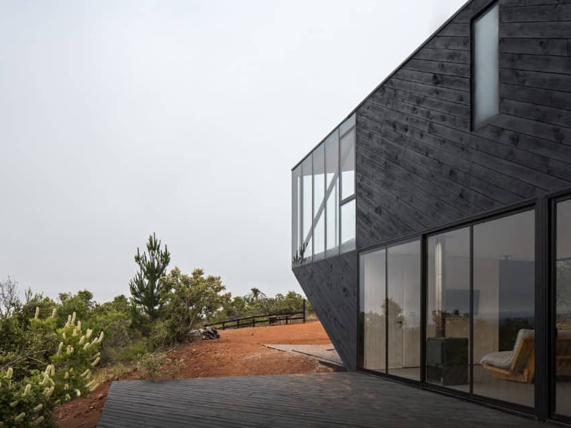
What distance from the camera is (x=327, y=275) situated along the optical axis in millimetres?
11567

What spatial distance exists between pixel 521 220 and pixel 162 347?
539 inches

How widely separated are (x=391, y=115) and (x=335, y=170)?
266 cm

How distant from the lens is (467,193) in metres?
6.48

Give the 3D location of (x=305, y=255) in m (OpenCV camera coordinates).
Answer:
(0.46, 0.97, 13.16)

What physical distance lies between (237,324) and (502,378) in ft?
63.7

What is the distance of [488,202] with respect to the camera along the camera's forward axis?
6.08 meters

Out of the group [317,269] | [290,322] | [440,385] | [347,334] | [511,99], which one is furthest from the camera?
[290,322]

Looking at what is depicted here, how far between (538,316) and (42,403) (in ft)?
16.8

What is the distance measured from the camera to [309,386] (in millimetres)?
7870

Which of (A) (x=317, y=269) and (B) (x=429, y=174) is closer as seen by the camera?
(B) (x=429, y=174)

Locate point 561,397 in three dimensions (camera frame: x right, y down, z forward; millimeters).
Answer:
(2469, 1642, 5049)

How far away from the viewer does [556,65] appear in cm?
511

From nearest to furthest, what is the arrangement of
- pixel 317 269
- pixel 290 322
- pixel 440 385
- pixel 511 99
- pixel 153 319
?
1. pixel 511 99
2. pixel 440 385
3. pixel 317 269
4. pixel 153 319
5. pixel 290 322

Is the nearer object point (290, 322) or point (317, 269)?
point (317, 269)

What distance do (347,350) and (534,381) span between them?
5.15 meters

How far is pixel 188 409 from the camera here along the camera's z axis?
6.26 m

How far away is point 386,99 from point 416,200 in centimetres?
196

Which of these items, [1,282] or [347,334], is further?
[1,282]

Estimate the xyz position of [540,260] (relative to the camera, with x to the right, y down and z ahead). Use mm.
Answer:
(2384, 437, 5274)

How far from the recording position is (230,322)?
26.3 meters

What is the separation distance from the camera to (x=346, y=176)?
1053cm

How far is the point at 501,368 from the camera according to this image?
19.3 ft
